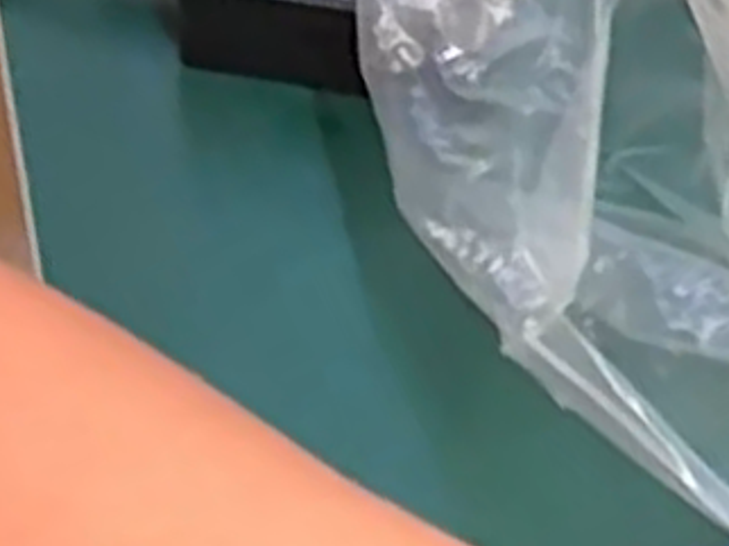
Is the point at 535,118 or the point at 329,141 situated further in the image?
the point at 329,141

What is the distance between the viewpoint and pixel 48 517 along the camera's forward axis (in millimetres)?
240

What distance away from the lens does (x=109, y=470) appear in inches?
9.63

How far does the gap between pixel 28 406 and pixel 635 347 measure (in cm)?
12.4

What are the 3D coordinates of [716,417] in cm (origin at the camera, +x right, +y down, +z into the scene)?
(6.9, 2.8, 30.6)

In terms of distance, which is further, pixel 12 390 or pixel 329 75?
pixel 329 75

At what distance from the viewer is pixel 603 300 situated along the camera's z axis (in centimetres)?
30.7

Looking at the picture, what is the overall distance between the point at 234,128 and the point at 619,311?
114 mm

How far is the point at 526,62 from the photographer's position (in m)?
0.318

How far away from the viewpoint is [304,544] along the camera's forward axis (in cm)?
24.2

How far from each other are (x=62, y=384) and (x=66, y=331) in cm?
1.2

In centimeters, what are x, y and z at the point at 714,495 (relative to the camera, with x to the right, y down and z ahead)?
(6.4, 4.0, 28.5)

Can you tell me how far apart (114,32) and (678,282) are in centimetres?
16.0

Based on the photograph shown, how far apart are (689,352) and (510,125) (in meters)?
0.058

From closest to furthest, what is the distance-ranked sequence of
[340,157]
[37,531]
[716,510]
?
[37,531] < [716,510] < [340,157]

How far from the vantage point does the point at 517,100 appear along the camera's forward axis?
311 mm

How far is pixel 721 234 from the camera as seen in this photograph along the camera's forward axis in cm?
33.2

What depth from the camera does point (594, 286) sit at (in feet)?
1.011

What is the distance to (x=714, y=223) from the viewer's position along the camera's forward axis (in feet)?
1.092

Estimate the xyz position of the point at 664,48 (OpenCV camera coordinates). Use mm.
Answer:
(67, -50, 336)

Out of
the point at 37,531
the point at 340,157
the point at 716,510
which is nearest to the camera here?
the point at 37,531

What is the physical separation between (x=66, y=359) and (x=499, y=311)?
0.086 meters

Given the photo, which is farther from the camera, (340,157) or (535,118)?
(340,157)
